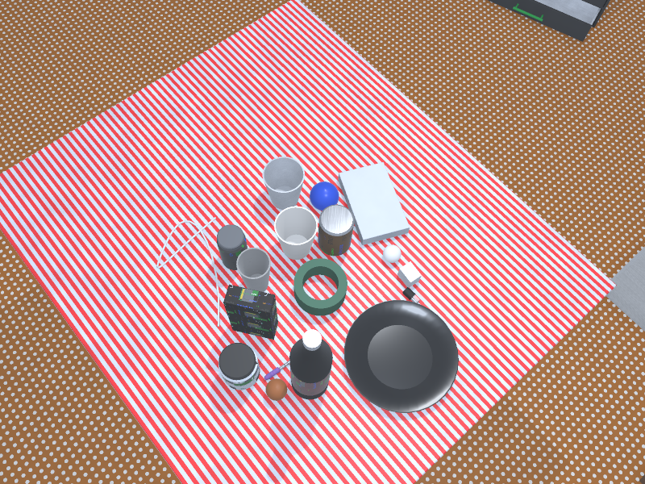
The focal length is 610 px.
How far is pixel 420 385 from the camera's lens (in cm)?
124.0

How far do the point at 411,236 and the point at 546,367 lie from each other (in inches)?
40.34

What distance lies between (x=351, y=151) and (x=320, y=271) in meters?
0.332

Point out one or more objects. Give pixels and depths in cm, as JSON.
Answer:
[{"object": "jar", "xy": [230, 244], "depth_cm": 124.0}, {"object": "cup", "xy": [296, 231], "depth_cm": 136.8}, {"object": "plate", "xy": [401, 356], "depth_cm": 126.6}, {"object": "ball", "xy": [276, 389], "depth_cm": 119.1}]

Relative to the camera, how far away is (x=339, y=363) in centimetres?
125.9

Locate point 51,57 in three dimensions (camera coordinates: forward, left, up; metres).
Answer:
(2.624, 1.163, 0.790)

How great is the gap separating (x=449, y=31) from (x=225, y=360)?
6.963ft

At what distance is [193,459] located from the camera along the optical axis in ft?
3.843

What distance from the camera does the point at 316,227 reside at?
1271mm

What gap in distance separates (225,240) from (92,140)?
19.15 inches

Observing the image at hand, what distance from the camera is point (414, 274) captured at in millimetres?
1311

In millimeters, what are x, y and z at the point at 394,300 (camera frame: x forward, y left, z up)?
(1299, -153, -124)

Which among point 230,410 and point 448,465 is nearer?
point 230,410

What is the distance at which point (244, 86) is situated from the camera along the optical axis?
1.555 meters

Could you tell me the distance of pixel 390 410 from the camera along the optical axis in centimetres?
120.2

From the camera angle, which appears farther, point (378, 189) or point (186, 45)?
point (186, 45)

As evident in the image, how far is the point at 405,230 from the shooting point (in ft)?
4.497

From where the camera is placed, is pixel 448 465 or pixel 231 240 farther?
pixel 448 465
